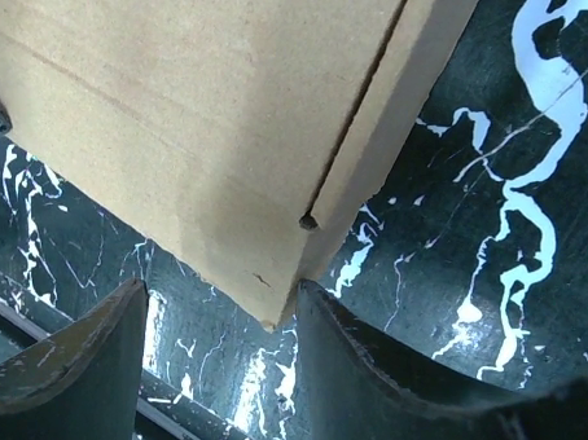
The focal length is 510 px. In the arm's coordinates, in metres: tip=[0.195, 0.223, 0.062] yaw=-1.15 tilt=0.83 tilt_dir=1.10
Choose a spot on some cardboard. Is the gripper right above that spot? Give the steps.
Cardboard: at (222, 73)
Going straight down, the gripper lands at: (237, 286)
Offset right in the picture ~ 0.007 m (as if seen from straight overhead; perspective puts the point's pixel left of the landing spot)
Offset up in the picture ~ 0.062 m
Picture right, in the arm's axes = (cos(yaw), sin(yaw)) = (cos(-1.15), sin(-1.15)) = (0.408, -0.913)
Picture up, in the arm's axes = (-sin(yaw), cos(yaw)) = (0.913, 0.408)
Move = offset right * picture right + offset up * picture up = 0.007 * (0.408, -0.913) + 0.062 * (0.913, 0.408) = (0.059, 0.019) m
Target = tip + move = (0.195, 0.223) + (0.059, 0.019) = (0.254, 0.242) m
Length of the move = sqrt(0.059**2 + 0.019**2) = 0.062 m
Lined up (within 0.02 m)? 0.062 >= 0.02, so no
